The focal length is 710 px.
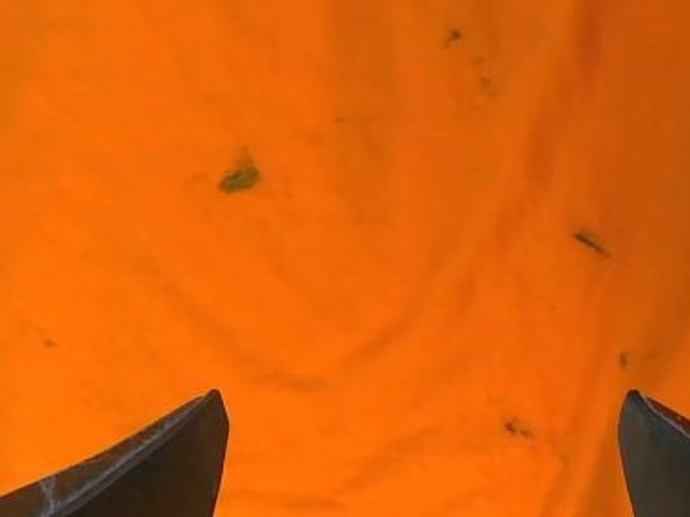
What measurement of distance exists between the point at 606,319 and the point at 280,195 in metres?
0.14

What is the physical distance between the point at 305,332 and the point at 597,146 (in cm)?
14.2

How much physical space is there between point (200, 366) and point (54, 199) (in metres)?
0.10

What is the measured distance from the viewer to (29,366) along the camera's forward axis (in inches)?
14.95

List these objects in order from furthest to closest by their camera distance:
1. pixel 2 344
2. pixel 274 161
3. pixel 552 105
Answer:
pixel 2 344
pixel 274 161
pixel 552 105

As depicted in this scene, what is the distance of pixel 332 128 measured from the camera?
0.924 feet

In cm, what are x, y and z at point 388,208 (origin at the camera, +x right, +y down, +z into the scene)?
(1.7, -1.9, 27.8)

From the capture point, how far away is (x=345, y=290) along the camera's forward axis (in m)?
0.29

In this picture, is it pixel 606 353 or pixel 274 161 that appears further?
pixel 274 161

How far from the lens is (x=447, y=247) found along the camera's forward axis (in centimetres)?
27.0

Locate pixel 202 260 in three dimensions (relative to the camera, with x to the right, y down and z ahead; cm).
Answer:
(-6.2, 0.1, 32.0)

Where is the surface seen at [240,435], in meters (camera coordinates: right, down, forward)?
(-0.048, 0.083, 0.331)

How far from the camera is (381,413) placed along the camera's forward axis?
297 mm

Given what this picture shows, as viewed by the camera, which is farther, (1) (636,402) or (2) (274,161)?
(2) (274,161)

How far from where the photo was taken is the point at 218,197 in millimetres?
310

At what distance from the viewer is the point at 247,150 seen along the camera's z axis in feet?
0.98

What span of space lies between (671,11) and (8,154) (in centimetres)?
29.6

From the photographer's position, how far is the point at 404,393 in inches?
11.44

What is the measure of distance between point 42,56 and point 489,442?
257 mm

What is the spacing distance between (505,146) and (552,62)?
3.3cm

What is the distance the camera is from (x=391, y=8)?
10.33 inches

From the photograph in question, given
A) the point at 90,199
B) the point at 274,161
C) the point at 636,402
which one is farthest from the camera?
the point at 90,199

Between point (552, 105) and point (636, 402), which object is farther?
point (552, 105)
